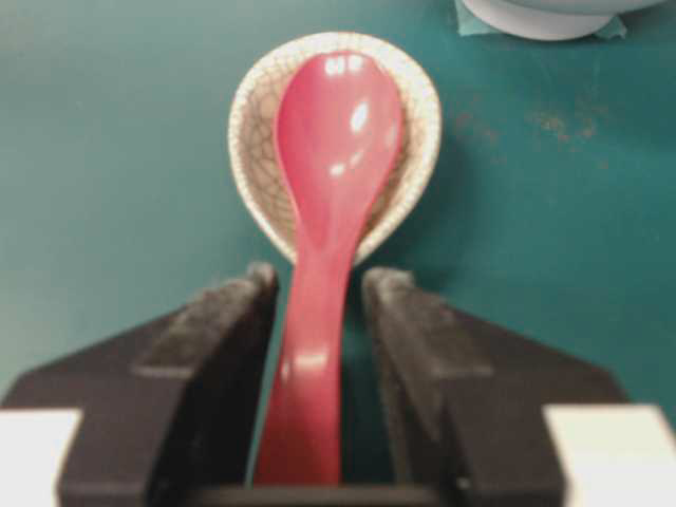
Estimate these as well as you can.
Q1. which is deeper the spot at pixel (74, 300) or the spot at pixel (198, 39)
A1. The spot at pixel (198, 39) is deeper.

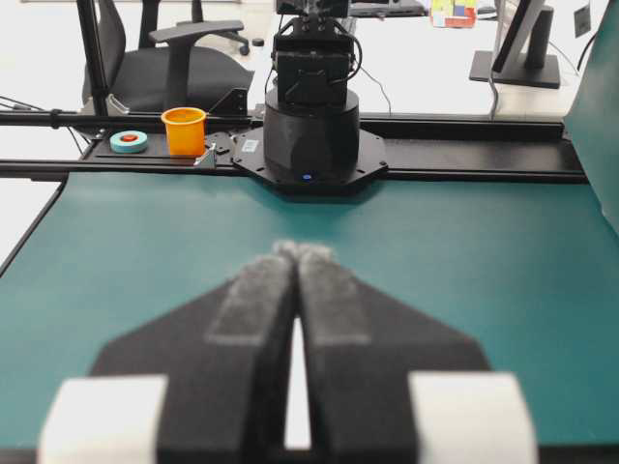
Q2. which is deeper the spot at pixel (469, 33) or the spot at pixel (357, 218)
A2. The spot at pixel (469, 33) is deeper.

